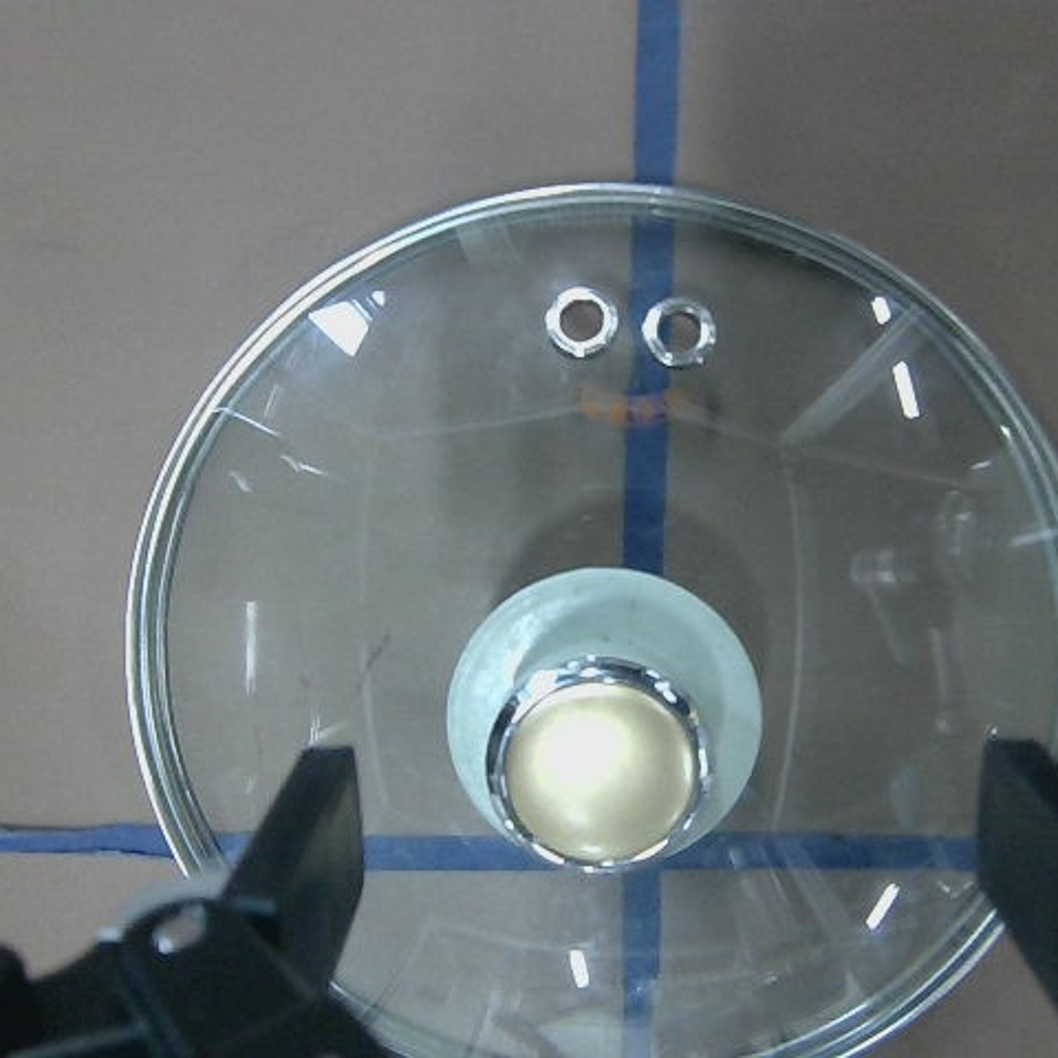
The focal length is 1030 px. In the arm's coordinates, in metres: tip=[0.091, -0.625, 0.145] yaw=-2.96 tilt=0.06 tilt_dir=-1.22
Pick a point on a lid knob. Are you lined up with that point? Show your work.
Lid knob: at (600, 757)
Where the gripper would land: (660, 700)
Error right in the image ≈ -0.011 m
Error up in the image ≈ -0.010 m
Image right, in the arm's axes = (cos(yaw), sin(yaw)) = (cos(-2.96), sin(-2.96)) = (-0.984, -0.181)
Image up, in the arm's axes = (-sin(yaw), cos(yaw)) = (0.181, -0.984)
Move = error right × image right + error up × image up = -0.011 × (-0.984, -0.181) + (-0.010) × (0.181, -0.984) = (0.009, 0.012) m
Target = tip + move = (0.091, -0.625) + (0.009, 0.012) = (0.100, -0.613) m
Distance to move = √(0.009² + 0.012²) = 0.015 m
Lined up (within 0.02 m)? 0.015 < 0.02, so yes
